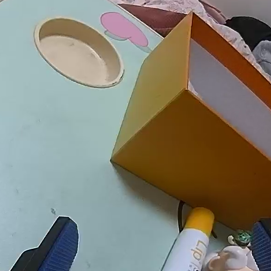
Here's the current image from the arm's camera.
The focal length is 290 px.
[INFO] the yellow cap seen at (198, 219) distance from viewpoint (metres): 0.17
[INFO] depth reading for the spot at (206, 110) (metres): 0.14
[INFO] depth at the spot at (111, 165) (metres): 0.17
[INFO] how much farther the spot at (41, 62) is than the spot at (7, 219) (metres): 0.07
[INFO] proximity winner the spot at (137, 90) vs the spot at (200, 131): spot at (200, 131)
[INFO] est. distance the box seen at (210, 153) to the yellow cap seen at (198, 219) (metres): 0.04
